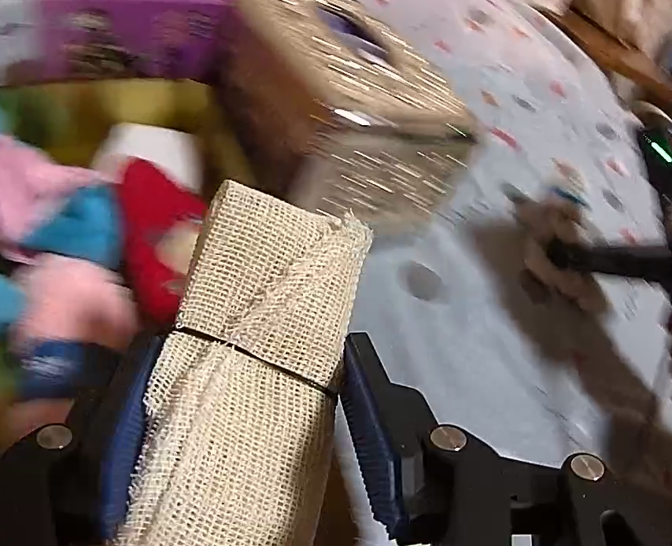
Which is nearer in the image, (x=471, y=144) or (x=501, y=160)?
(x=471, y=144)

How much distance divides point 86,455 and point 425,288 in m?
0.258

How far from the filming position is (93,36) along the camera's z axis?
234 millimetres

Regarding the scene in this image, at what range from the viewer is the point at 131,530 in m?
0.077

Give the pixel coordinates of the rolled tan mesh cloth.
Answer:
(245,407)

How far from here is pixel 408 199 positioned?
0.281 m

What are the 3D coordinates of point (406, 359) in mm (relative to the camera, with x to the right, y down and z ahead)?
(40, 48, 264)

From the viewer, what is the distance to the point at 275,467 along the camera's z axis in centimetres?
9.4

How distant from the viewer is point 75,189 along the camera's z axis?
0.652 feet

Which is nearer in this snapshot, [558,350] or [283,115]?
[283,115]

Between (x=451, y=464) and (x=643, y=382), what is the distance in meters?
0.341

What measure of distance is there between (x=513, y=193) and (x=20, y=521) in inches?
17.38

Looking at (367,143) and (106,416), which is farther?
(367,143)

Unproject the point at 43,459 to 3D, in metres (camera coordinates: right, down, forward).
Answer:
(-0.044, 0.032, 0.063)

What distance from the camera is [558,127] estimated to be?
1.840ft

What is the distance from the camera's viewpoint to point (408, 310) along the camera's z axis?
0.949 ft

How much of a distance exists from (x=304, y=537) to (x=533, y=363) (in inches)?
9.80

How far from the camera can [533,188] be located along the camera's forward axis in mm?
442
